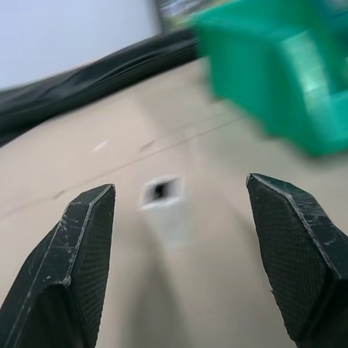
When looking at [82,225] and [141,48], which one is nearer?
[82,225]

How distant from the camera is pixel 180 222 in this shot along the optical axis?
13.6cm

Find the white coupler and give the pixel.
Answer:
(164,206)

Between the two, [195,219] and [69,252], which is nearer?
[69,252]

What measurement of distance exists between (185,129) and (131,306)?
5.84 inches

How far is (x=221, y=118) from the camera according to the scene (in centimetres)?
22.7

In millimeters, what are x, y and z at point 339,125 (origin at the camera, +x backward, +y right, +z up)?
(-145, 82, 24)

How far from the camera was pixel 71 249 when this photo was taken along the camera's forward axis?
61mm

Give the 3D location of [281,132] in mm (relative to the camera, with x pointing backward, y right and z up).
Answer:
(-177, 65, 25)

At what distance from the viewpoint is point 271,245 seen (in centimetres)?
8.1

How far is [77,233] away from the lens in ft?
0.211

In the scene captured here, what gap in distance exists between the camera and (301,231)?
0.218ft

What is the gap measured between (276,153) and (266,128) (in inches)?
1.22

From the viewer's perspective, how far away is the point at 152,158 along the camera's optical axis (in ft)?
0.665

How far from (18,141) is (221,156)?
0.221 m

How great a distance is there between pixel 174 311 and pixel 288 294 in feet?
0.153

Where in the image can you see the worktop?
[32,218]

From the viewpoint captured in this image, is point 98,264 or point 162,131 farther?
point 162,131

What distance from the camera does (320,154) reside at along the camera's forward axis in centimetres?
15.3
